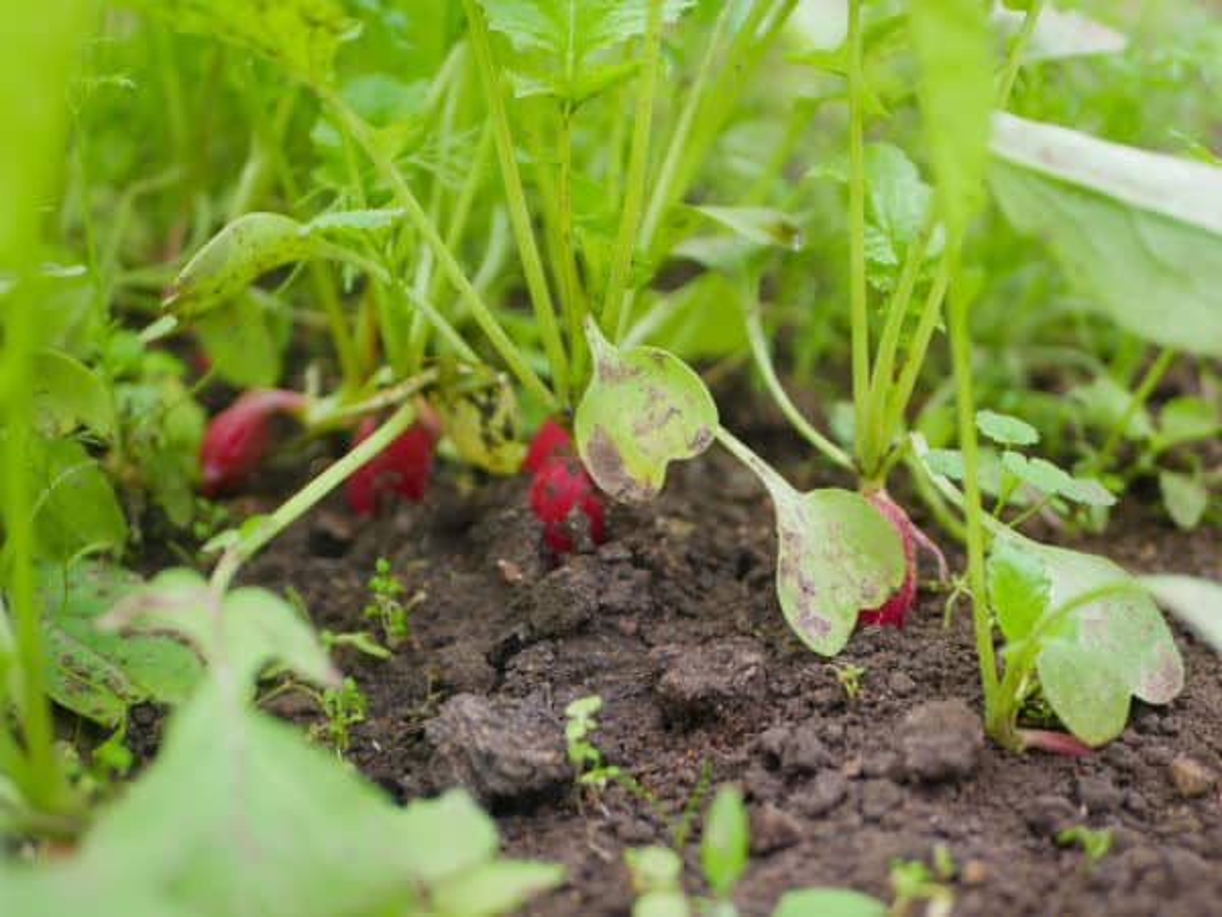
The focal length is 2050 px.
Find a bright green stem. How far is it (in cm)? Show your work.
Position in the image: (972, 488)
Edges: (952, 239), (1001, 740)
Apparent span = sqrt((1001 - 952)**2 + (740 - 239)**2) = 503 px
Physical span ~ 8.1 cm
Distance = focal length * physical span / apparent span = 2050 * 8.1 / 503 = 33.0 cm
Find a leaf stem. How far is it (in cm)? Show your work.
Position in the image: (440, 253)
Edges: (326, 90), (550, 408)
Apparent span = sqrt((550 - 326)**2 + (408 - 90)**2) = 389 px
Physical span ~ 7.3 cm
Distance = focal length * physical span / apparent span = 2050 * 7.3 / 389 = 38.5 cm
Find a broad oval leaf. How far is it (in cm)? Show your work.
Position in the image: (640, 416)
Edges: (638, 500), (642, 347)
Apparent span = sqrt((642 - 638)**2 + (500 - 347)**2) = 153 px
Physical span ~ 2.8 cm
Distance = focal length * physical span / apparent span = 2050 * 2.8 / 153 = 37.5 cm
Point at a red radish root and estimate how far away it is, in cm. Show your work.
Position in the image: (241, 437)
Edges: (202, 490), (282, 390)
Apparent span = sqrt((282 - 202)**2 + (490 - 390)**2) = 128 px
Physical span ~ 2.8 cm
Distance = focal length * physical span / apparent span = 2050 * 2.8 / 128 = 44.8 cm
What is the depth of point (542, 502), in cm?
41.1
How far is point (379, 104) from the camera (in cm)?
41.4
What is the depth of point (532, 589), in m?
0.395
